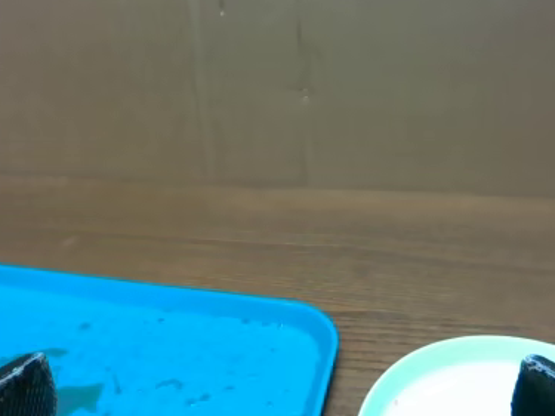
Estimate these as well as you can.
Along the direction of approach, how far does the tray at (191, 367) lie ahead of the tips?
1) 76.6 centimeters
2) 20.3 centimeters
3) 39.5 centimeters
4) 10.5 centimeters
=> 2
Should the hand be moved left or right to match up with the tray at (191, 367)?
1) right
2) left
=> 2
